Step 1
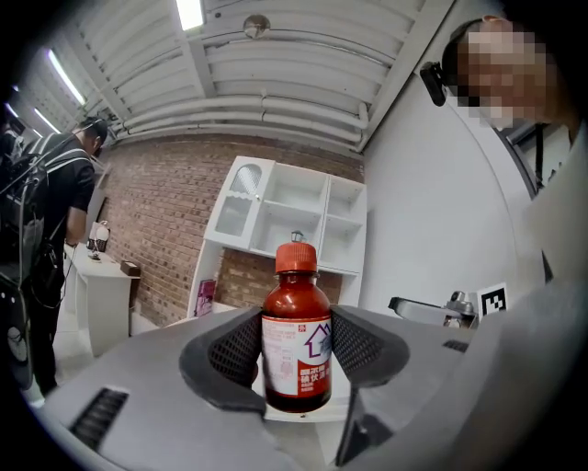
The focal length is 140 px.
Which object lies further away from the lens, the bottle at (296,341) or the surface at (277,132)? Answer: the surface at (277,132)
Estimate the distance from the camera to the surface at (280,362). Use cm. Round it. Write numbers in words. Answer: eight centimetres
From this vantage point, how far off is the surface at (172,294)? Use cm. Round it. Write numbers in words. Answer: ninety-two centimetres
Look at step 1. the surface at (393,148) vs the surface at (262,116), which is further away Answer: the surface at (262,116)
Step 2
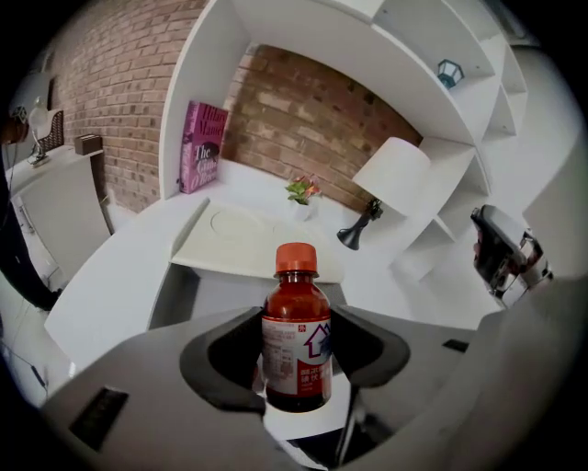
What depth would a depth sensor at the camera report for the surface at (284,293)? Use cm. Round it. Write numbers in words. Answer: eight centimetres
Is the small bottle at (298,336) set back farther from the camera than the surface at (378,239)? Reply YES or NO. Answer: NO
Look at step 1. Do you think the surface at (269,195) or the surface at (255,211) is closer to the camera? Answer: the surface at (255,211)
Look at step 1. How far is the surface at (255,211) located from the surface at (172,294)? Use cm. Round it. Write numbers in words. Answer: one hundred seven centimetres
